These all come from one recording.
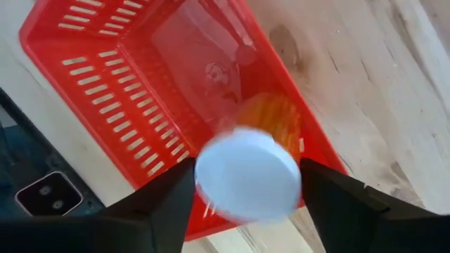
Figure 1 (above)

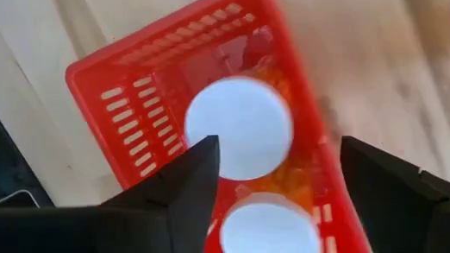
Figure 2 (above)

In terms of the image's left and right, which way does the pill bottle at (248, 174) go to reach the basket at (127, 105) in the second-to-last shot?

left

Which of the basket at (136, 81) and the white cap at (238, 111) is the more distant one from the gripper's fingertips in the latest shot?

the basket

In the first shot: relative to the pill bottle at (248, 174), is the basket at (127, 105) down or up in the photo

up

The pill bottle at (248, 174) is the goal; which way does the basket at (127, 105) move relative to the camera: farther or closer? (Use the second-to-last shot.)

closer

